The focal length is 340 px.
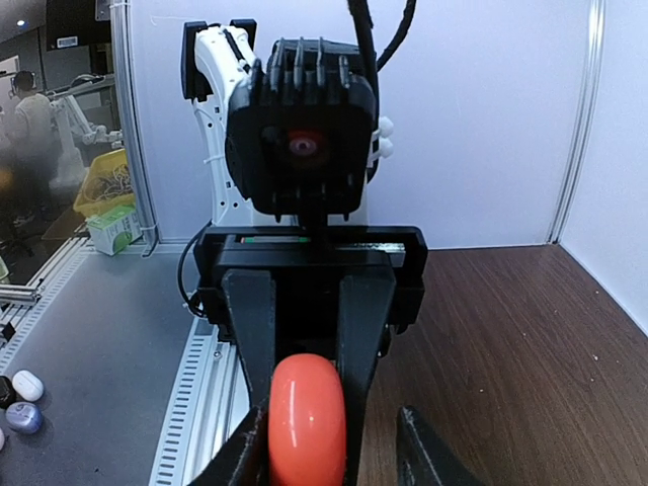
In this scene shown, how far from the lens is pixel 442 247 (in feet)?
2.612

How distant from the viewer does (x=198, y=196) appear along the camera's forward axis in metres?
0.692

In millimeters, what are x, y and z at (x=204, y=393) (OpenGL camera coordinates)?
(-164, -200, -401)

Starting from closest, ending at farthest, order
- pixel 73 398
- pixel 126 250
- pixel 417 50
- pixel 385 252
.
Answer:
pixel 385 252
pixel 73 398
pixel 417 50
pixel 126 250

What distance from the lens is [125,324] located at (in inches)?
19.62

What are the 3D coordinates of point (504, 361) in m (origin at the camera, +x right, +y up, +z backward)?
(0.263, -0.181, -0.447)

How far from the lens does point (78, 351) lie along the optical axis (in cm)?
43.2

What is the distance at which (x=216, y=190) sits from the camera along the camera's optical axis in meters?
0.451

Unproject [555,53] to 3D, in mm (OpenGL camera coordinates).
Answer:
(505, 419, -571)

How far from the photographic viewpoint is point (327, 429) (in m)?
0.077

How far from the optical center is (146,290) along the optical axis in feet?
1.905

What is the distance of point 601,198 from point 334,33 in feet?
2.267

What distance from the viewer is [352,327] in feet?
0.374

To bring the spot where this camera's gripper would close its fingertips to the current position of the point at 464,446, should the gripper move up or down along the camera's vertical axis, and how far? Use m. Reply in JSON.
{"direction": "down", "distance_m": 0.190}

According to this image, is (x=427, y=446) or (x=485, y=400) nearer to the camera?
(x=427, y=446)

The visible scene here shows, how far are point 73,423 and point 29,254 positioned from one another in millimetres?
2284

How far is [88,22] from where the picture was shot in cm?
51.9

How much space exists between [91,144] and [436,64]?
3.709ft

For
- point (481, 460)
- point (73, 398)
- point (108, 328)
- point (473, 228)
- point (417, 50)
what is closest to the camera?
point (481, 460)

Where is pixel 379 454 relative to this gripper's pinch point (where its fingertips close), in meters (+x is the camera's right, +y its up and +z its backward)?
(0.056, -0.189, -0.246)

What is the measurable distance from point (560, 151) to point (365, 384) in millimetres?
851

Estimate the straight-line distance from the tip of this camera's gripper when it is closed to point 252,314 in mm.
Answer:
47

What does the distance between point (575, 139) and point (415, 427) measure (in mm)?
886

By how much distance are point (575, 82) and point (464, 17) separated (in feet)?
1.079

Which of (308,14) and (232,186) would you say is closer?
(232,186)

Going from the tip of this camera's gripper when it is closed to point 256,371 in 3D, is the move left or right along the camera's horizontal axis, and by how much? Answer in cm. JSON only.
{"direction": "left", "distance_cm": 2.5}

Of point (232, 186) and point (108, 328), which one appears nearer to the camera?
point (232, 186)
